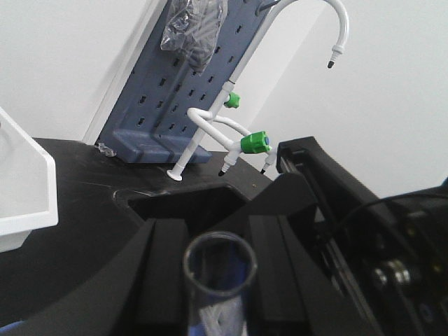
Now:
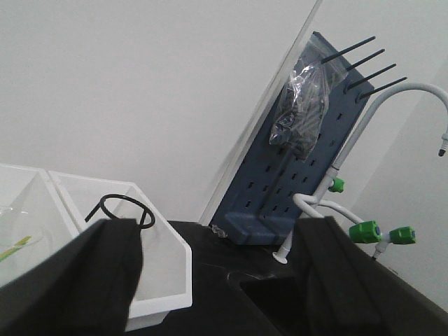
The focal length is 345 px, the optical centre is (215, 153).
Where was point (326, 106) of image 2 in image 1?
[225, 12]
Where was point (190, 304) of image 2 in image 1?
[55, 223]
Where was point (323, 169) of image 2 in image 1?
[220, 85]
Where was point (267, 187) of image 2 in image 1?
[162, 102]
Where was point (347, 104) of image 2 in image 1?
[247, 16]
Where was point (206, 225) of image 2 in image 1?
[92, 144]
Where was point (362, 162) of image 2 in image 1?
[259, 82]
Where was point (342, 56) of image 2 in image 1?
out of view
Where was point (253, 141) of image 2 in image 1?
[143, 47]
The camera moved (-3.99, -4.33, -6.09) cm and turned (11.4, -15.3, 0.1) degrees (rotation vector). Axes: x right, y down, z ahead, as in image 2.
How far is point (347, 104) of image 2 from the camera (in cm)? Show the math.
Match in image 1: (247, 16)
Lens distortion: small
Without the rotation = (247, 16) rotated by (-11.4, 15.3, -0.1) degrees = (340, 85)
Parallax in y = 85 - 104 = -19 px
Pixels from centre = 85 - 153 = -68 px
Depth = (focal length · move down - pixels from centre · move ahead) / parallax = (345 · (-4.33) - (-68) · (-6.09)) / (-19) = (-1493.85 - 414.12) / (-19) = -1907.97 / (-19) = 100.4 cm
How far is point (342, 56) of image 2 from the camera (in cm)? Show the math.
Match in image 1: out of view, so can't triangulate
Depth by eye ≈ 88.4 cm
